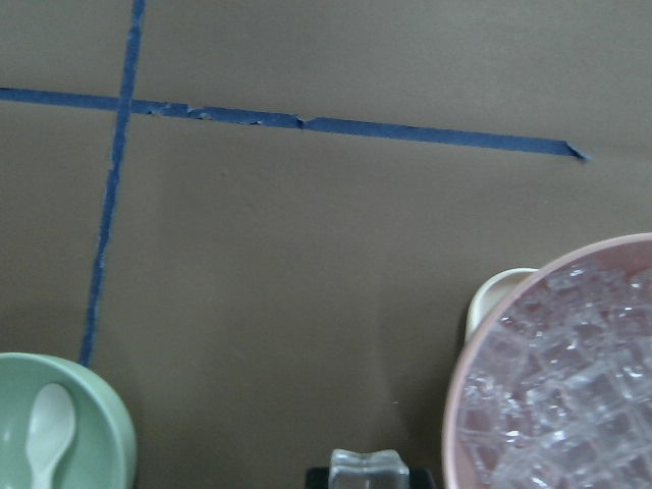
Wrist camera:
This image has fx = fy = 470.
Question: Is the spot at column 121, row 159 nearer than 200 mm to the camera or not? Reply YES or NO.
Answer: NO

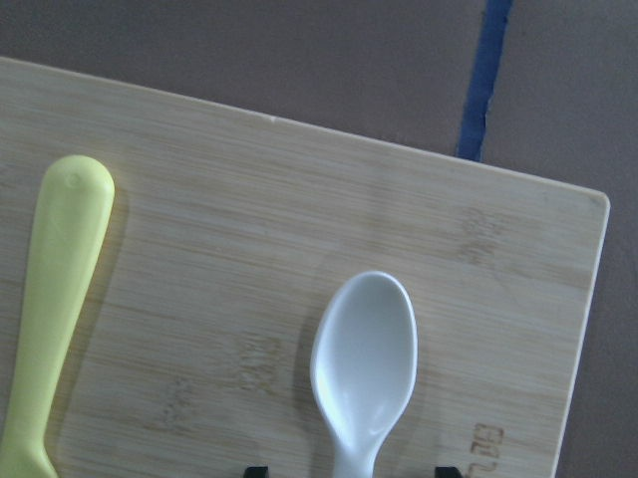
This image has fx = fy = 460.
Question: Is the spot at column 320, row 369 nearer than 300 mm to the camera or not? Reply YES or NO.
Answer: YES

